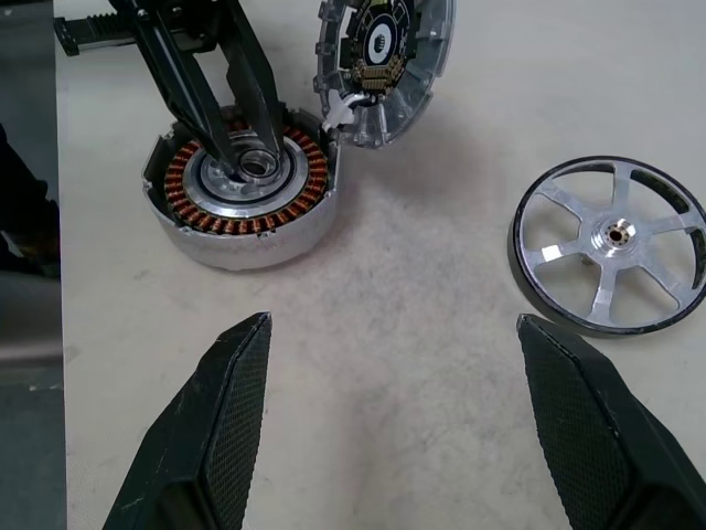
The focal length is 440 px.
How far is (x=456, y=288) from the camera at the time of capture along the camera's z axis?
0.19m

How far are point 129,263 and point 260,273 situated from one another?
0.06 m

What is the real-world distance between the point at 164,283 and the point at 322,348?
0.07 metres

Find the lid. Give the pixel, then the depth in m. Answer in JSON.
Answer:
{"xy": [387, 54], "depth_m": 0.175}

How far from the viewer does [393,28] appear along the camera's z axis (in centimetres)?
17.1

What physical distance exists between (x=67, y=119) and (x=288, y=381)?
0.687 feet

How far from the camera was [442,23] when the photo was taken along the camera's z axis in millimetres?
149

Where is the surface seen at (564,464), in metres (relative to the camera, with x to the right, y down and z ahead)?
(0.040, 0.037, 0.080)

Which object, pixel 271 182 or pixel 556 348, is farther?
pixel 271 182

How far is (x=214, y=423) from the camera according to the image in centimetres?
6.8

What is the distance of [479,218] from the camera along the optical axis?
21.0 centimetres

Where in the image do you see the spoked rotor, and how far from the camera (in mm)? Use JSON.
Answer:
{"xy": [610, 244], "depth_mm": 179}

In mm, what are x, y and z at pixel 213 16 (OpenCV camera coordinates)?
(-60, -111, 194)

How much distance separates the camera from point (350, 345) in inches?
6.82

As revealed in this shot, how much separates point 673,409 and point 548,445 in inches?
4.11

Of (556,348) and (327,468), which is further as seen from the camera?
(327,468)

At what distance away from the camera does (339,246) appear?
20.0 centimetres

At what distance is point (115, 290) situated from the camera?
18.5 cm

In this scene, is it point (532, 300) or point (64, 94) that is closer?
point (532, 300)
